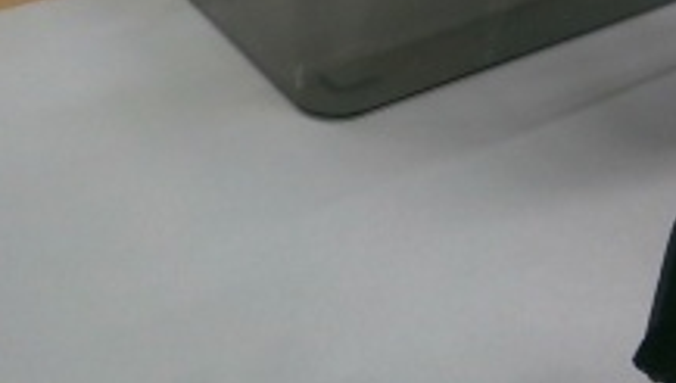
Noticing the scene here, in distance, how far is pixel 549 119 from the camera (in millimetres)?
288

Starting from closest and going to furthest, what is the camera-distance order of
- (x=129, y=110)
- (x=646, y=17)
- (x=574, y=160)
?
1. (x=574, y=160)
2. (x=129, y=110)
3. (x=646, y=17)

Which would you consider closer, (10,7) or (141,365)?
(141,365)

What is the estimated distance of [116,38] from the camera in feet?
1.128

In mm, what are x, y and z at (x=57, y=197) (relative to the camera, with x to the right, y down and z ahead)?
(-109, 2, 252)

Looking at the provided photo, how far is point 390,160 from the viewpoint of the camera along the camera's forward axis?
0.269 m

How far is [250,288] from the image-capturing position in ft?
0.720

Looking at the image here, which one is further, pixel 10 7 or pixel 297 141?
pixel 10 7

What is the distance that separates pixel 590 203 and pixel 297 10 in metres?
0.127

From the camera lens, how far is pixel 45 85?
12.24 inches

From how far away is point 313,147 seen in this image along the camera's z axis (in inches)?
10.82

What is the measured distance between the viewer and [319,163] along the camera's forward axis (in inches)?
10.51

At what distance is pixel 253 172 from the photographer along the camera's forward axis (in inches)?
10.34

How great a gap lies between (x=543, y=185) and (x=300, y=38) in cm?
10.6

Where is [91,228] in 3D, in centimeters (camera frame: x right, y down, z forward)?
(-9.1, 1.4, 23.9)

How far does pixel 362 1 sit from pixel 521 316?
126 millimetres

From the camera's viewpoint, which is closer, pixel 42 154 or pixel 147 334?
pixel 147 334

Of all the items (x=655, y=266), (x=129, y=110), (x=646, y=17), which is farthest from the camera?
(x=646, y=17)

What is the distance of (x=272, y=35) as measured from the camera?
0.287m

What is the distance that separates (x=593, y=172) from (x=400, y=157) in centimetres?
7.0

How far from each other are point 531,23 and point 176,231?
182mm

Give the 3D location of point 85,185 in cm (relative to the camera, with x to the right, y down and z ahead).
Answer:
(-10.0, -0.3, 25.7)
